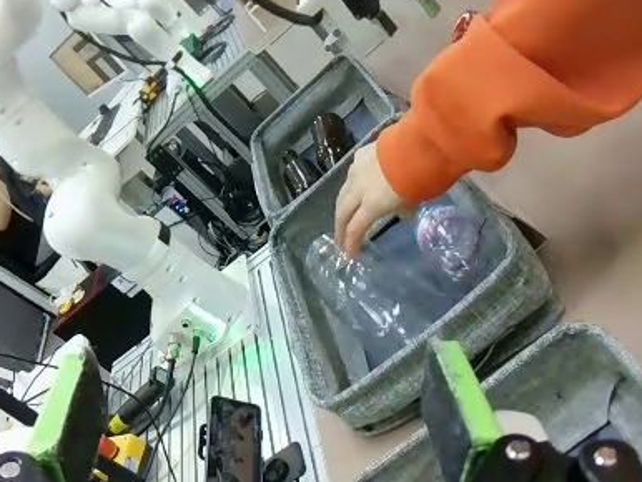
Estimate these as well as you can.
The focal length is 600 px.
| closer to camera (the spot at [130, 115] vs the spot at [353, 68]) | The spot at [353, 68]. |
| the spot at [64, 173] z distance from camera | 90.1 centimetres. |
| range to the spot at [596, 331] | 36.5 centimetres. |
